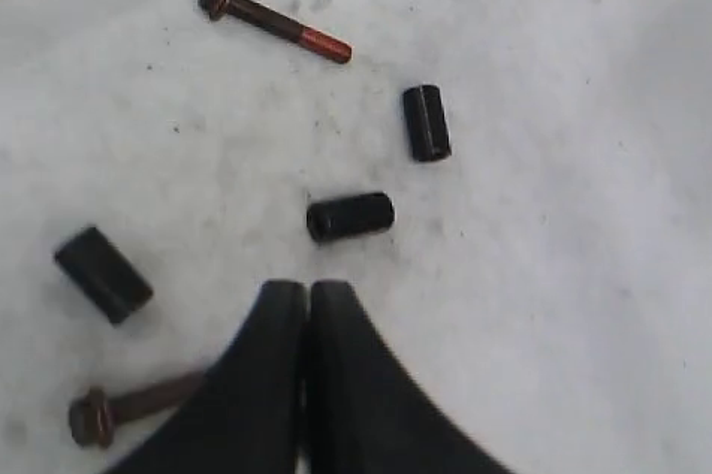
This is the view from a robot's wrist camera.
Prompt: Can I get the width of the sleeve near (352, 217) in metres? Number only.
Response: 0.017

Prompt: how long is the sleeve near (352, 217) actually, not in the image
[metres] Number only.
Response: 0.038

Prompt: How far off is the sleeve near (352, 217) from whoever took this picture in metres? Number only.
Response: 0.302

